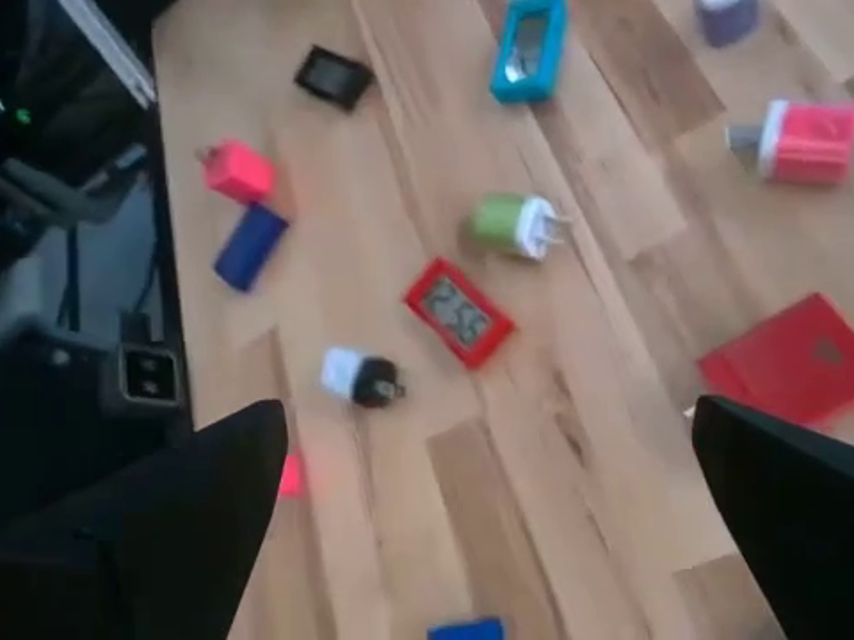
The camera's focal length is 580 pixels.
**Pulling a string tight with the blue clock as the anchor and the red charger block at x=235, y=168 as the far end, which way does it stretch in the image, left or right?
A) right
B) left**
B

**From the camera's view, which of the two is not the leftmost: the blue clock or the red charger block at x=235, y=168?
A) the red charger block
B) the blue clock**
B

